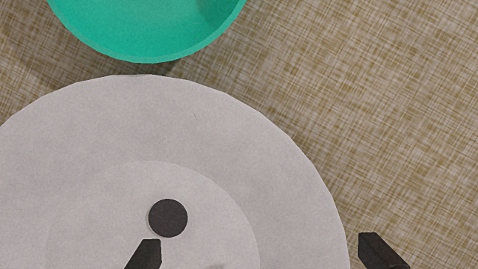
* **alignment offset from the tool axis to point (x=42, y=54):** 121 mm to the left; 86 mm up.
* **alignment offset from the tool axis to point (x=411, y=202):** 93 mm to the right; 0 mm up.
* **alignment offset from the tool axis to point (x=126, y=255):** 75 mm to the left; 33 mm down.
